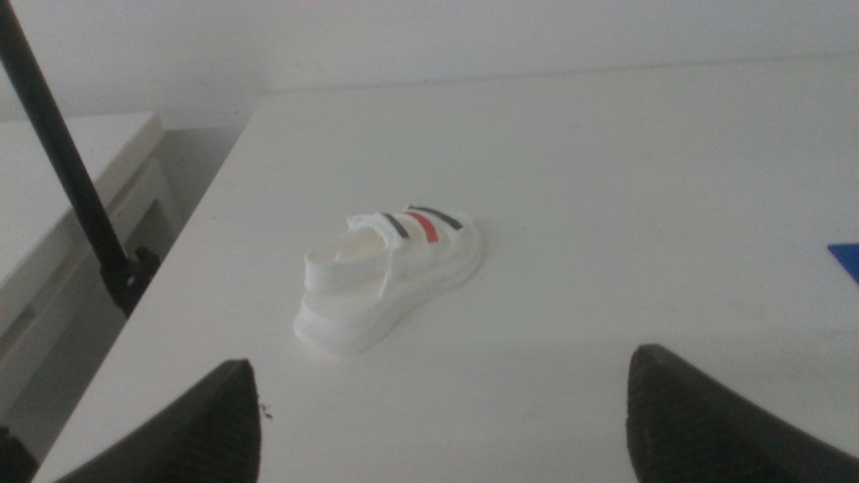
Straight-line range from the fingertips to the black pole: 416 mm.
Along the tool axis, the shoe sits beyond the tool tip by 196 mm.
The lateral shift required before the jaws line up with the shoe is 25 mm left.
